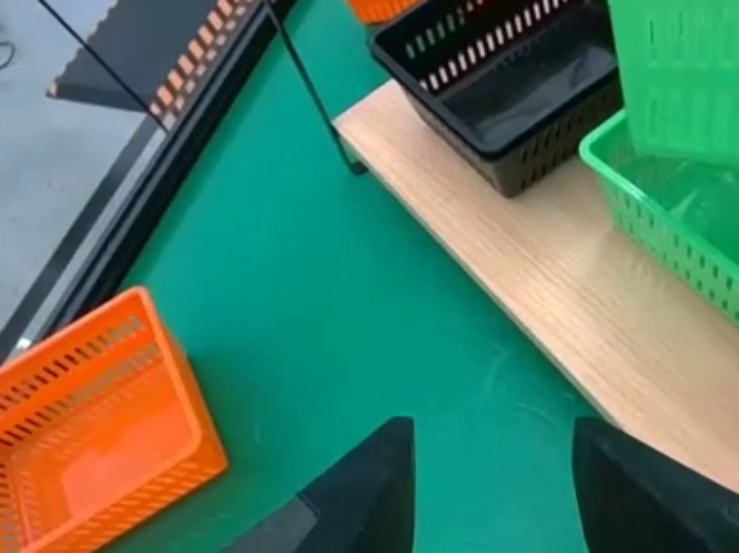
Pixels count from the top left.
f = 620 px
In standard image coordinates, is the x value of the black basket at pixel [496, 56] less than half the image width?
No

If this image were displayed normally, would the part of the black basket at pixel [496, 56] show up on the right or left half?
Right

